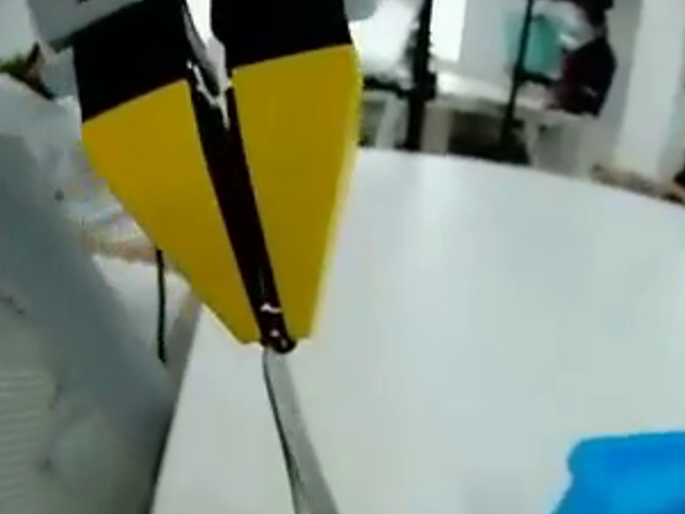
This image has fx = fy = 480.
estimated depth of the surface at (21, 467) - 5.7 inches
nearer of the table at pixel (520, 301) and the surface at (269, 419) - The surface at (269, 419)
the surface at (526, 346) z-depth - 11.6 inches
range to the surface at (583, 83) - 80.5 inches
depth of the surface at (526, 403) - 9.6 inches
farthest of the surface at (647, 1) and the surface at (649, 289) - The surface at (647, 1)
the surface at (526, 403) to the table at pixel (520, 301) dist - 4.7 inches
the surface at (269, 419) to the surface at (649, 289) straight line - 15.1 inches
